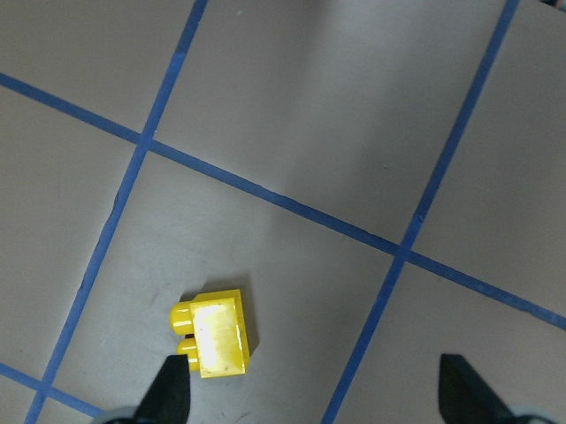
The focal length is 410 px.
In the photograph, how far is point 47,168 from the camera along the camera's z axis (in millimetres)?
352

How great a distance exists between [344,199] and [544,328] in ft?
0.68

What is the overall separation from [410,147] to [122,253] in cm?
26.4

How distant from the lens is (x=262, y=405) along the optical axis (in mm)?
361

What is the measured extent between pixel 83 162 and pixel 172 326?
159 mm

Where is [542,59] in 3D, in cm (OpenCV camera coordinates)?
(21.7, -13.0, 34.4)

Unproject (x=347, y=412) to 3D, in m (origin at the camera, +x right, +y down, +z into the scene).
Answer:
(0.054, 0.175, 0.361)

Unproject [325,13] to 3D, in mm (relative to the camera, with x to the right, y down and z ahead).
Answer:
(34, -168, 343)

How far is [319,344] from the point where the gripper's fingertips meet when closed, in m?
0.21

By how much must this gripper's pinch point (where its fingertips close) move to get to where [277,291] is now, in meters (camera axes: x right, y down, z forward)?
(-0.019, 0.010, 0.195)

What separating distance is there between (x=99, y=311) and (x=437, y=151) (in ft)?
1.06

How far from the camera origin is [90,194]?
35.2 cm

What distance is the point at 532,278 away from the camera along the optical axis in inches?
13.91

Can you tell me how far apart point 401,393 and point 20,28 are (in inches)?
17.87

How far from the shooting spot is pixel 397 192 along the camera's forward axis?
350 millimetres

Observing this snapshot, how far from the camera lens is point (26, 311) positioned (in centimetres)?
35.8

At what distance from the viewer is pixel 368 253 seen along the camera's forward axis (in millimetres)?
353

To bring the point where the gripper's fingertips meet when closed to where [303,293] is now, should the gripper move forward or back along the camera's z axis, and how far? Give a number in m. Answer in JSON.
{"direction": "forward", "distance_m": 0.195}

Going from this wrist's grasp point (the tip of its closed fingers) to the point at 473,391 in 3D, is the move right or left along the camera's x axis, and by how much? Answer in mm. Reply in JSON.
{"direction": "right", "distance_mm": 42}

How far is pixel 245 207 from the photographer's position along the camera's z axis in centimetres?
35.2

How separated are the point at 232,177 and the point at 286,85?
0.298 ft

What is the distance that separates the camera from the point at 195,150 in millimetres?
350
